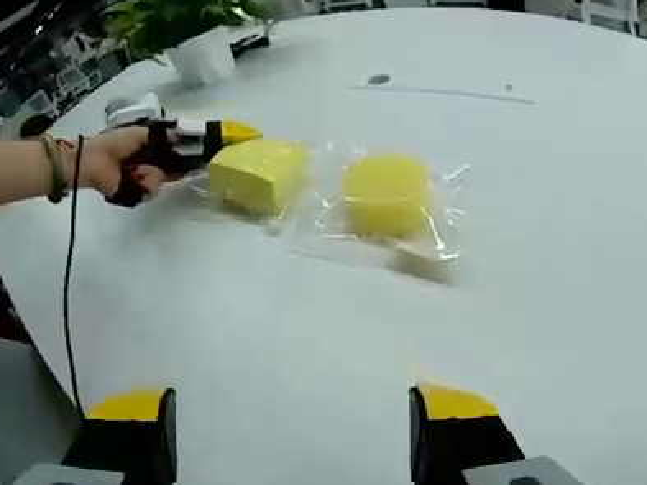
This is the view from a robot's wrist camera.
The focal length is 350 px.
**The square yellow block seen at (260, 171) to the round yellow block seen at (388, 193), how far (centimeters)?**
13.2 centimeters

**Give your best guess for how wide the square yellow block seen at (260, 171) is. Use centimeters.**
10.6 centimeters

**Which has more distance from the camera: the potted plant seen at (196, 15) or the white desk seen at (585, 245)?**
the potted plant

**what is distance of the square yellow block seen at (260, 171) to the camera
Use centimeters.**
34.3 centimeters

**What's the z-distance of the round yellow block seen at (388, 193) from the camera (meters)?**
0.279 meters

